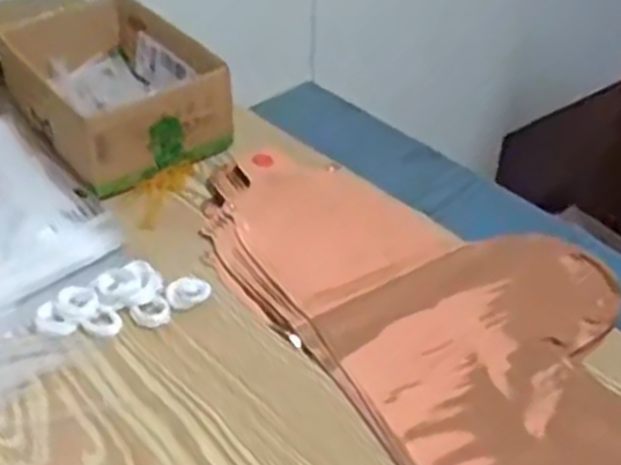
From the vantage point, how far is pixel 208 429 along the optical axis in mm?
486

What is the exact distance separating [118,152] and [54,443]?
0.238 metres

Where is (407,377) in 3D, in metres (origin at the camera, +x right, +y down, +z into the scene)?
(0.056, 0.085, 0.509)

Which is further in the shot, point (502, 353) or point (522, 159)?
point (522, 159)

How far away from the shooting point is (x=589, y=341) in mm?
544

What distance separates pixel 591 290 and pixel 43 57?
0.487 m

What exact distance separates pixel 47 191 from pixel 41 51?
6.43 inches

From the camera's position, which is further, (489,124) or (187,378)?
(489,124)

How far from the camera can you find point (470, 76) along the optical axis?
4.832 ft

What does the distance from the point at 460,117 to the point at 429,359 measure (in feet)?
3.498

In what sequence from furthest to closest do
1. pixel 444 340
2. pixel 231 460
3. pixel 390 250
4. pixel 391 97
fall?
pixel 391 97 > pixel 390 250 > pixel 444 340 > pixel 231 460

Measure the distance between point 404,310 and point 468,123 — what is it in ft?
3.397

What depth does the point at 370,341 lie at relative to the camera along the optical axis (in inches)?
20.96

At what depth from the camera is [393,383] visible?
0.508 m

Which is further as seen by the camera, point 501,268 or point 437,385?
point 501,268

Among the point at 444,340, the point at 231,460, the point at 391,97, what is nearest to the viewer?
the point at 231,460

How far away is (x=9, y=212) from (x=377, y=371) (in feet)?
0.982

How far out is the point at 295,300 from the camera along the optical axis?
1.846ft

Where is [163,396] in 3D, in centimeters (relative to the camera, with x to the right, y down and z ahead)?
(-8.7, 9.7, 50.4)

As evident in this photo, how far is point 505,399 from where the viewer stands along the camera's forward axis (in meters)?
0.502

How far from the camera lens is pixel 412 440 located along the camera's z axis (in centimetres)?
47.7

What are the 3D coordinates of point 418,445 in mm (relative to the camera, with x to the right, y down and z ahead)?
(58, 116, 474)

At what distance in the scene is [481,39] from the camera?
142.4 centimetres
